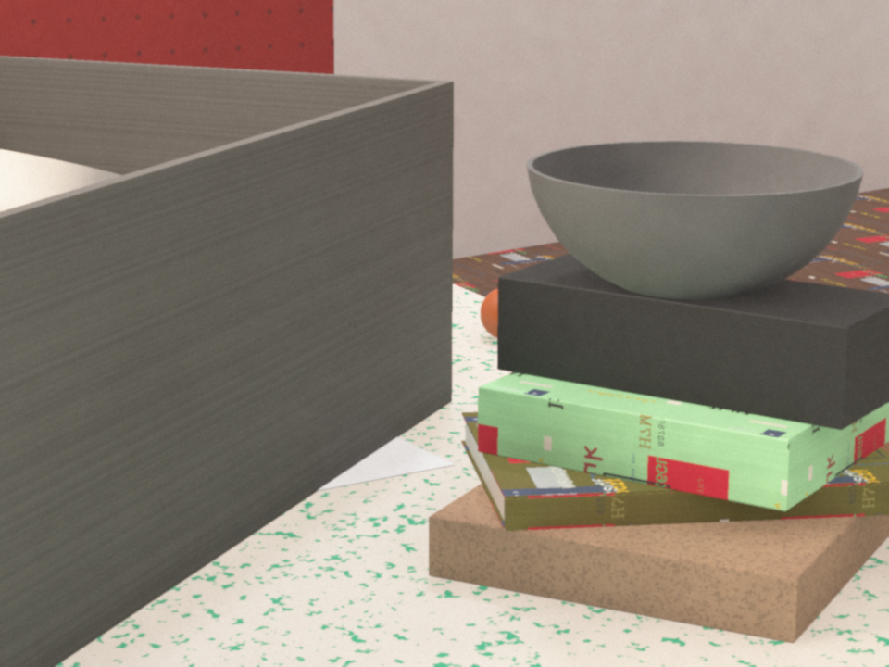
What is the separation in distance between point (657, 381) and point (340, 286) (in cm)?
22.7

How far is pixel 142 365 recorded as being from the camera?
102.6 centimetres

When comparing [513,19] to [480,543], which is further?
[513,19]

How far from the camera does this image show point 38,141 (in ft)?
4.90

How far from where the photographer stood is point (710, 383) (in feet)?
3.55

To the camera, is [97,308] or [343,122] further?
[343,122]

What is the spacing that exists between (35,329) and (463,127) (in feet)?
13.40

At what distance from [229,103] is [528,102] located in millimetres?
3709

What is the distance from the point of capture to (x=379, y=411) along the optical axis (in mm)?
1307

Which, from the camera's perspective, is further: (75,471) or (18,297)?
(75,471)

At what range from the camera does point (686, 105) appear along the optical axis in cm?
544.6

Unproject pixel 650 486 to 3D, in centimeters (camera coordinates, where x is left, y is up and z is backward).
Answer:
(-10.7, -8.0, -107.7)

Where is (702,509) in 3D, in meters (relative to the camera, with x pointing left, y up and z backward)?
(-0.134, -0.091, -1.076)

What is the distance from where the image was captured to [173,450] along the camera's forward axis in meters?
1.06

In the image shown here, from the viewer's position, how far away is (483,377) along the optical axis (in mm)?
1484

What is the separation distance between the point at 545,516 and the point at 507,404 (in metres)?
0.08

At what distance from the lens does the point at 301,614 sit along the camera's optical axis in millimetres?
1042
